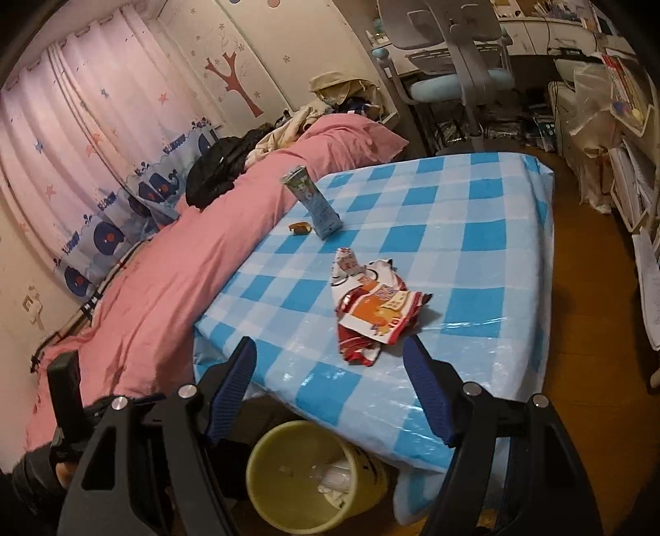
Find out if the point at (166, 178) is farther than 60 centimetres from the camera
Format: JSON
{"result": true}
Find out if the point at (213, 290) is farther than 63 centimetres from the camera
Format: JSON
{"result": false}
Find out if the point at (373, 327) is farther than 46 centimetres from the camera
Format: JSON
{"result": false}
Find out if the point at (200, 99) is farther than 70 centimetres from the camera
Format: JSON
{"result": true}
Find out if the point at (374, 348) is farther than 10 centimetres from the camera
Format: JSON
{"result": true}
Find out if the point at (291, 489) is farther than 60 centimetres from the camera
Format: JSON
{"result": false}
